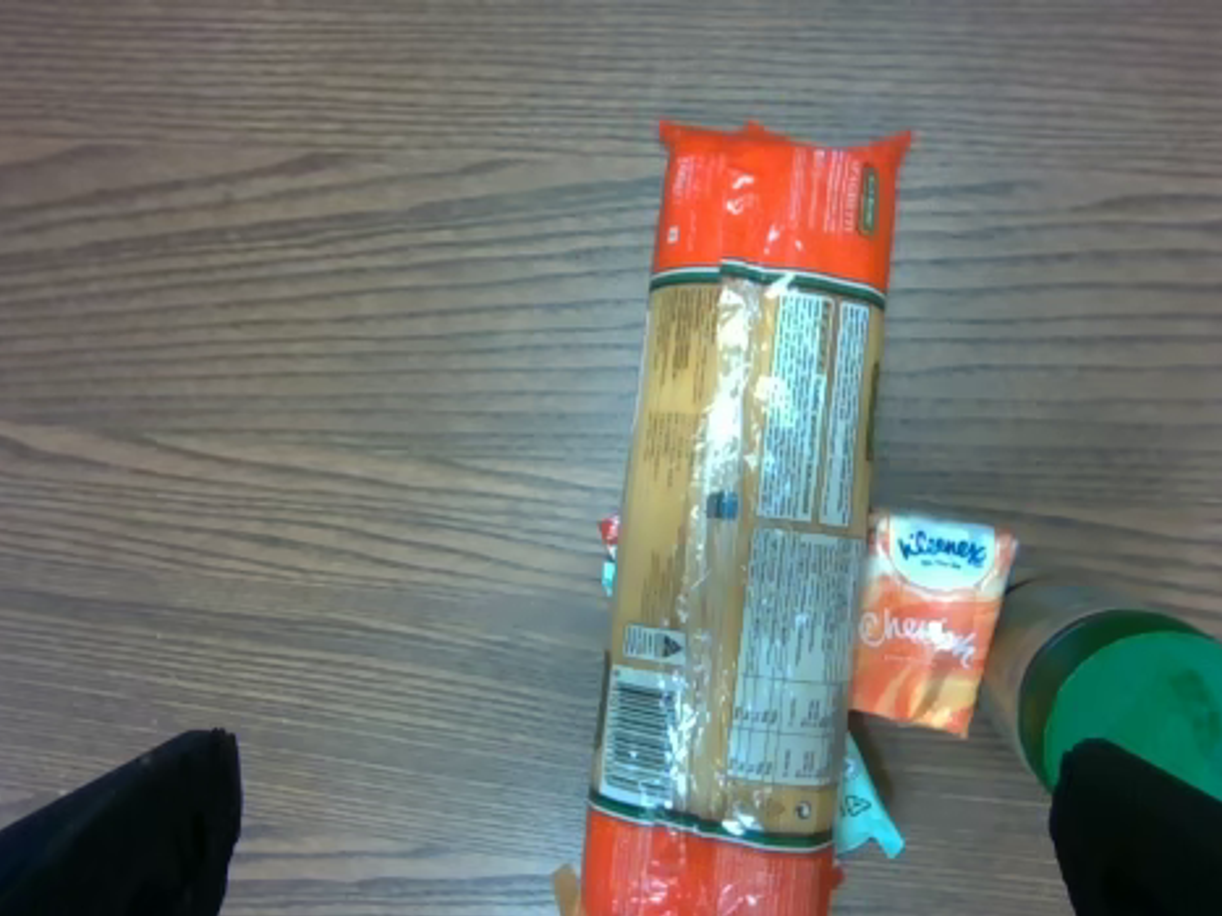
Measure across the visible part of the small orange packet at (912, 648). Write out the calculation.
Real span: about 7.2 cm
Opposite edges: (895, 717), (946, 522)
Apparent span = sqrt((946 - 895)^2 + (717 - 522)^2) = 202 px
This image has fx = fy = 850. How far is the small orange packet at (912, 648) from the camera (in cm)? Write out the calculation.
Depth = focal length * real span / apparent span = 850 * 7.2 / 202 = 30.3 cm
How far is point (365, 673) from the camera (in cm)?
35.0
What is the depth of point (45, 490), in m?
0.362
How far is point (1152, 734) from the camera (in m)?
0.234
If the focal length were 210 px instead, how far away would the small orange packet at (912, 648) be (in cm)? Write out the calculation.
Depth = focal length * real span / apparent span = 210 * 7.2 / 202 = 7.5 cm
